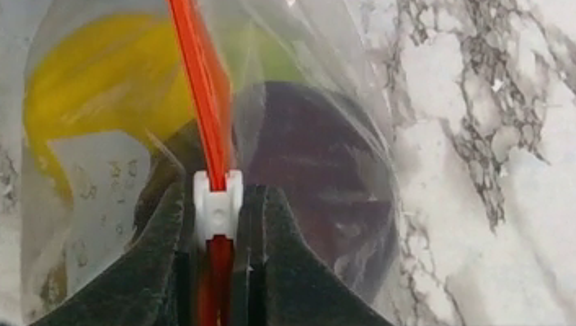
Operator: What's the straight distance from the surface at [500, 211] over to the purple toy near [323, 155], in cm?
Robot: 29.1cm
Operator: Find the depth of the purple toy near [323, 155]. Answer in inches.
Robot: 6.8in
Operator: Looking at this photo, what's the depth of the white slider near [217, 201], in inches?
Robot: 5.1in
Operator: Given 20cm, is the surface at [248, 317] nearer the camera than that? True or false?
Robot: true
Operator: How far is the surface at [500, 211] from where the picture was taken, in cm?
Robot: 43.6cm
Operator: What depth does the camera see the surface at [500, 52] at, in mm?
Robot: 454mm
